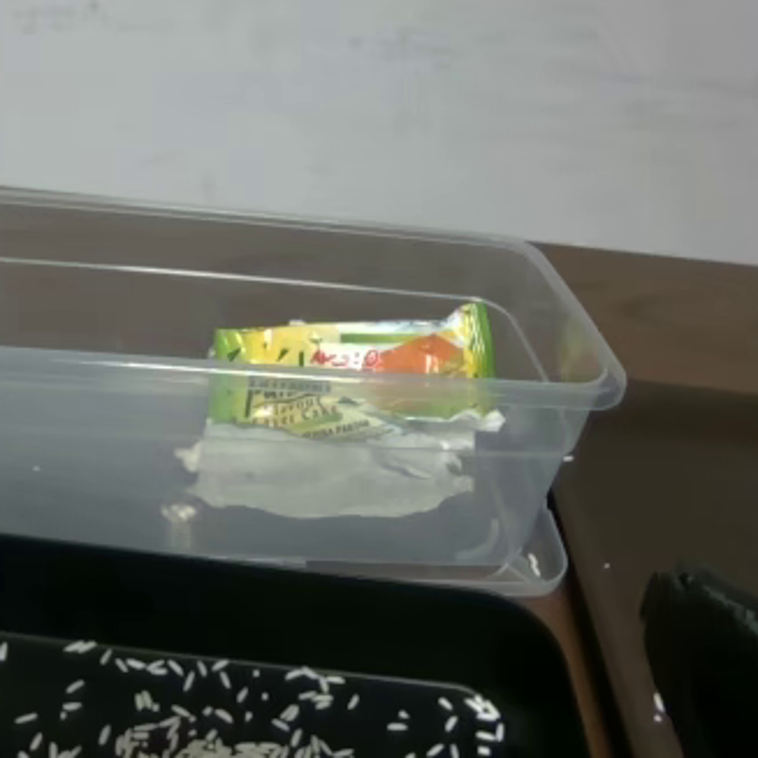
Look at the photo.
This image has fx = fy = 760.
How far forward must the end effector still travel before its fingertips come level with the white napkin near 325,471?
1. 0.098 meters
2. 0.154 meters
2
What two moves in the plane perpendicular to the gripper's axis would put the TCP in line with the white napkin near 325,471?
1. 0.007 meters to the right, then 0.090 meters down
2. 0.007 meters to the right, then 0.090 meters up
1
